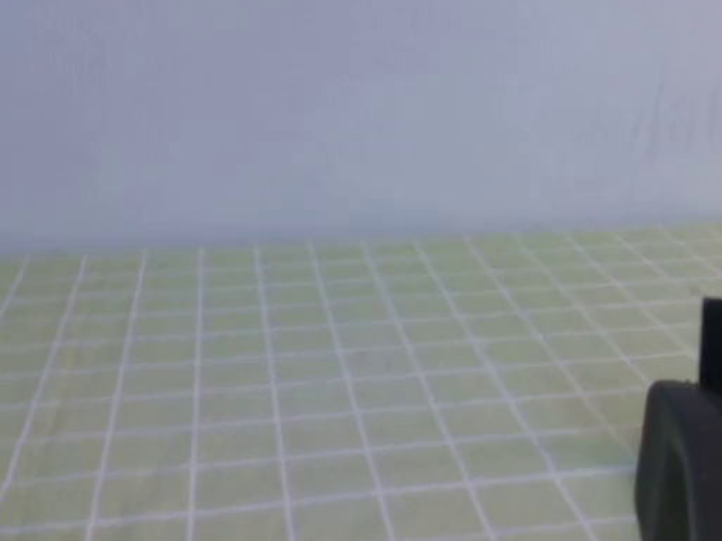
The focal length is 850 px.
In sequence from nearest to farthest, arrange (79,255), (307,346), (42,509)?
(42,509) → (307,346) → (79,255)

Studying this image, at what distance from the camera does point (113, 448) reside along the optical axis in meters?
0.532

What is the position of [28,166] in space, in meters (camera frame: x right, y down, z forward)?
(-0.293, -0.092, 0.767)

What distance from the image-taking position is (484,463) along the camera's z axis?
1.713 ft

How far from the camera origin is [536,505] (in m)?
0.487

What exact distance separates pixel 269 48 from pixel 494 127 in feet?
0.730

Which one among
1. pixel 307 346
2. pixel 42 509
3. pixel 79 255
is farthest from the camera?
pixel 79 255

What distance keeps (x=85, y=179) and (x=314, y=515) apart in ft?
1.426

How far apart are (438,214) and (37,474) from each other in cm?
45.5

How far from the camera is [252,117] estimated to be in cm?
77.2

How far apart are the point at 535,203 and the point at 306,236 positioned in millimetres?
231

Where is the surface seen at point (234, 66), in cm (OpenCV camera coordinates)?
(-11.1, -17.9, 75.1)

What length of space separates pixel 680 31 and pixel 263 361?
0.499 m

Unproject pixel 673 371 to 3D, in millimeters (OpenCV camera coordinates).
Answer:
(229, 74, 620)

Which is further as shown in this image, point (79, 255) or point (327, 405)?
point (79, 255)

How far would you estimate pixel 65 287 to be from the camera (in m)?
0.747

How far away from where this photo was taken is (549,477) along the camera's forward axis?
51.0 centimetres

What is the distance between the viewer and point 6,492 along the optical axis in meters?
0.494

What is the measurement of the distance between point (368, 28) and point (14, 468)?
0.460 meters

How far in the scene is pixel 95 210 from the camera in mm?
794

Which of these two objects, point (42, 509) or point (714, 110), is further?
point (714, 110)

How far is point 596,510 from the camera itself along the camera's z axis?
48.3 cm

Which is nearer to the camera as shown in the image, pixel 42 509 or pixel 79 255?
pixel 42 509
